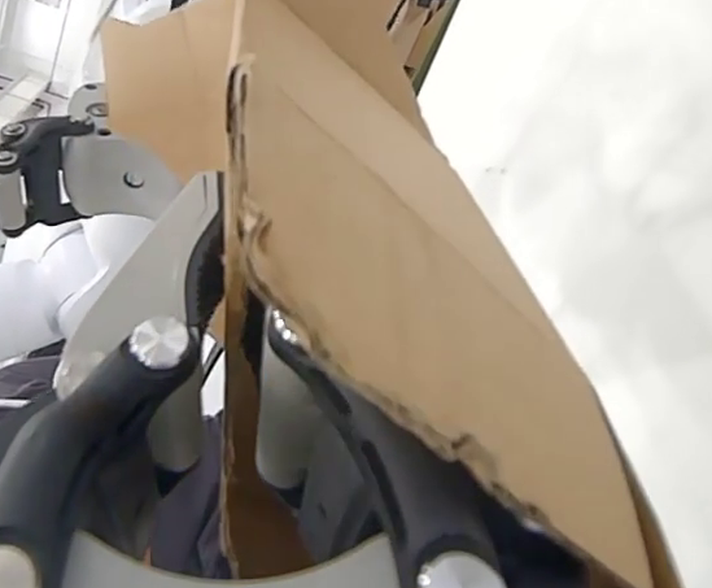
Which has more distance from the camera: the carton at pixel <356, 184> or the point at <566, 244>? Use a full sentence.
For the point at <566, 244> versus the carton at pixel <356, 184>, the deeper object is the point at <566, 244>.
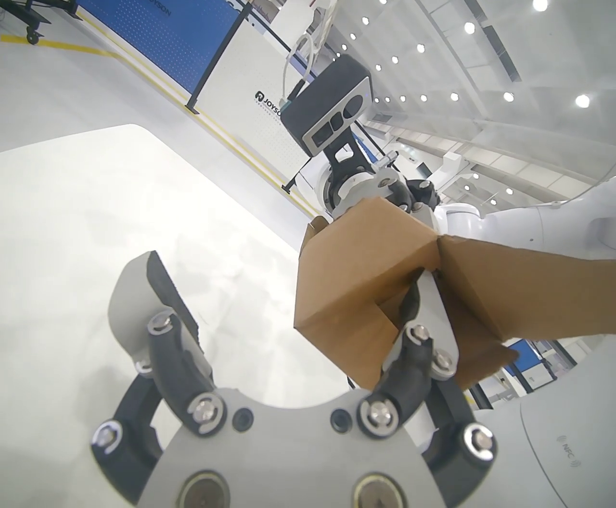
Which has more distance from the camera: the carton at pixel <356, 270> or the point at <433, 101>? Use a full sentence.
For the point at <433, 101> versus the carton at pixel <356, 270>, the deeper object is the point at <433, 101>.
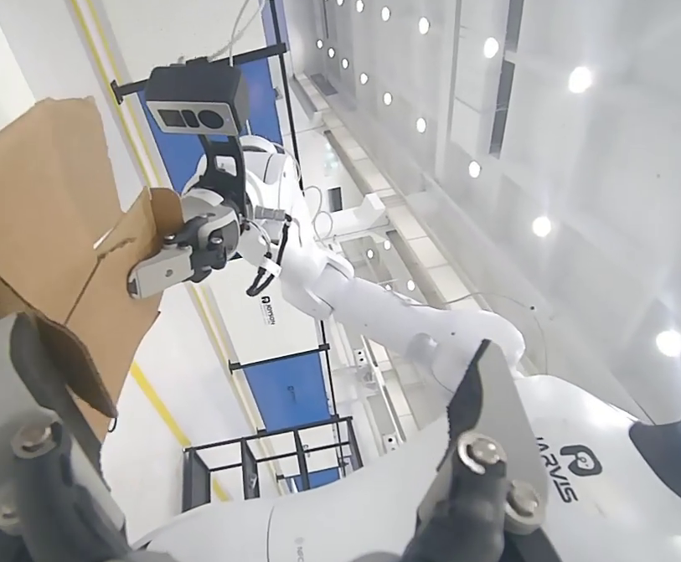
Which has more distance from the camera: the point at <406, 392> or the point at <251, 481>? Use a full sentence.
For the point at <251, 481> versus the point at <406, 392>, the deeper object is the point at <406, 392>.
